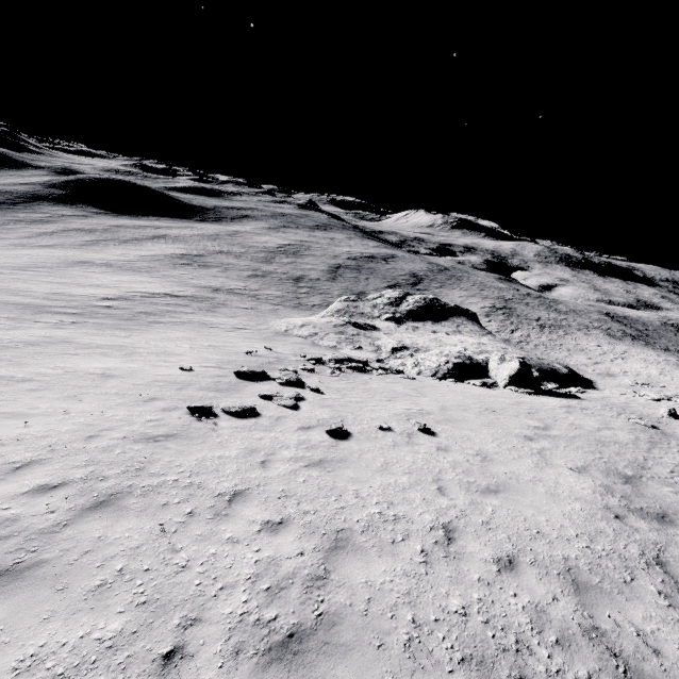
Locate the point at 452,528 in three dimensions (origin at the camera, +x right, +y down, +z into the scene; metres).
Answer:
(2.20, 3.67, 6.61)

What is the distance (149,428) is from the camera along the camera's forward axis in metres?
8.86

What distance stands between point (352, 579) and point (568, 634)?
10.4 ft

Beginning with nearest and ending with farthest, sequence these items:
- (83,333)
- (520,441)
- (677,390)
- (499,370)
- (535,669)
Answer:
(535,669) < (520,441) < (83,333) < (499,370) < (677,390)

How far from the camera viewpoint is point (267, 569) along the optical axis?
5110 mm

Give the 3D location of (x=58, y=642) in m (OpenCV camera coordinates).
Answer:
(-3.14, 3.38, 3.80)

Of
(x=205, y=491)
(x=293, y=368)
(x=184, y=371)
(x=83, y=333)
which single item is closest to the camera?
(x=205, y=491)

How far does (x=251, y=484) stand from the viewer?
23.1 ft

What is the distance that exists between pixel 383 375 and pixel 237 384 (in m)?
9.69

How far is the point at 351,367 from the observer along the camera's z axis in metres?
20.5

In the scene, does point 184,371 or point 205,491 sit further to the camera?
point 184,371

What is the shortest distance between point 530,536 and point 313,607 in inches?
182

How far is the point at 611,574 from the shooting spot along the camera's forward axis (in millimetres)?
6109

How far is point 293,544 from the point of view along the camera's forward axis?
566cm

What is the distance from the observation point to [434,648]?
4.39 m

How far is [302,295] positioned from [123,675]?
165 ft

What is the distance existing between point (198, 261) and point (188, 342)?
4767 cm

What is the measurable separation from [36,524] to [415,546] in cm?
613

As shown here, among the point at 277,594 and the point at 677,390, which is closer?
the point at 277,594

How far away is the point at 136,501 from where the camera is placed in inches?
239

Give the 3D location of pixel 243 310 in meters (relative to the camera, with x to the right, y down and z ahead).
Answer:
(-10.25, -3.12, 36.28)

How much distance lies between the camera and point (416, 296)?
4637 cm

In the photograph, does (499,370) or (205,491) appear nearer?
(205,491)
